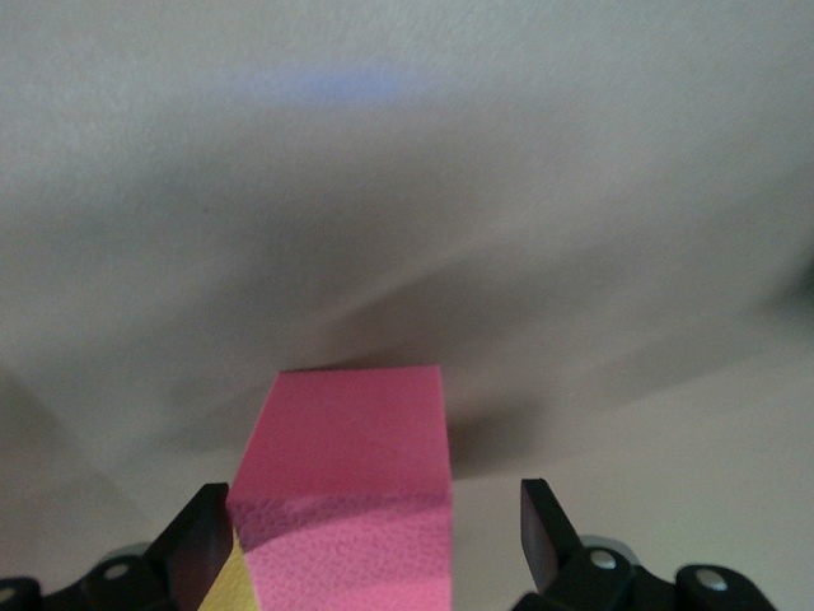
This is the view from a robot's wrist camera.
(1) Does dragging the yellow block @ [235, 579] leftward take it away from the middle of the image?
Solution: Yes
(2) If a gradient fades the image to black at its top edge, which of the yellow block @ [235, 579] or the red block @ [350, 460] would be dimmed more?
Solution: The red block
